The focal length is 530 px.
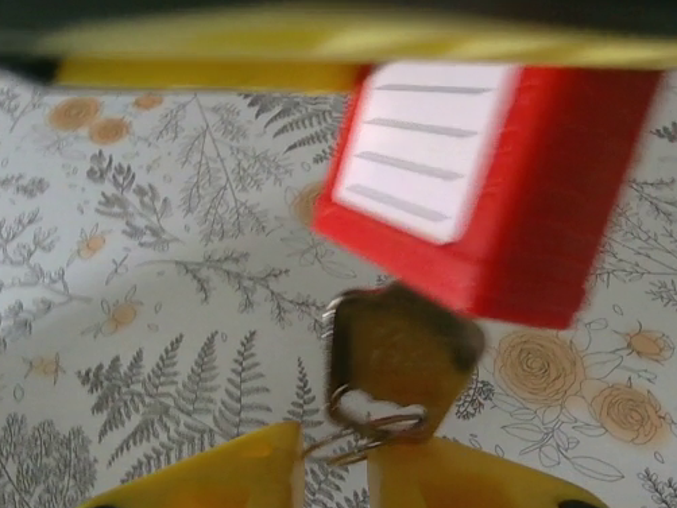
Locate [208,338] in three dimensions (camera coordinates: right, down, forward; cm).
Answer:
(-6.6, 4.3, 26.8)

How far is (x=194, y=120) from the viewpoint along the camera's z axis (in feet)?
1.227

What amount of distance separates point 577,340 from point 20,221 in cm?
32.8

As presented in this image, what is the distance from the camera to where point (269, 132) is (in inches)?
14.22

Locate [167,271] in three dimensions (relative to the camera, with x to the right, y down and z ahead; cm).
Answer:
(-9.6, 1.0, 29.5)

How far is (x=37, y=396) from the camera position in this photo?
25.4 cm

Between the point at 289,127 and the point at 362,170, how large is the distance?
309mm

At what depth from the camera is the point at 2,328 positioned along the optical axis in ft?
0.913

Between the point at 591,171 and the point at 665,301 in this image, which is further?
the point at 665,301

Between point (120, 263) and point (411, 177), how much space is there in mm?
274

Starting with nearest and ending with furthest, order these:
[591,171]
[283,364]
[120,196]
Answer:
[591,171] < [283,364] < [120,196]

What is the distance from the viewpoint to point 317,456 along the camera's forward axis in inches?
9.07

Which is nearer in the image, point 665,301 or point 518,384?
point 518,384

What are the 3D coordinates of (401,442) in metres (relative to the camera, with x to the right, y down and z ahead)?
(0.010, 0.029, 0.082)

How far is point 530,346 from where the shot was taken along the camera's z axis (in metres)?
0.256

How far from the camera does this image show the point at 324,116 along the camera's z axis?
1.209 feet

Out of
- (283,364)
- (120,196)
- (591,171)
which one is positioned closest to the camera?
(591,171)

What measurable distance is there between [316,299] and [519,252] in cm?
22.7

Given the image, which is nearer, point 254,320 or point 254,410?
point 254,410

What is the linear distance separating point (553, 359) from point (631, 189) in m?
0.130

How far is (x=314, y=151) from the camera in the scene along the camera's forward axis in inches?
13.66

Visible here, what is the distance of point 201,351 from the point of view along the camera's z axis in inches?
10.40

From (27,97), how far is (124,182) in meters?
0.144
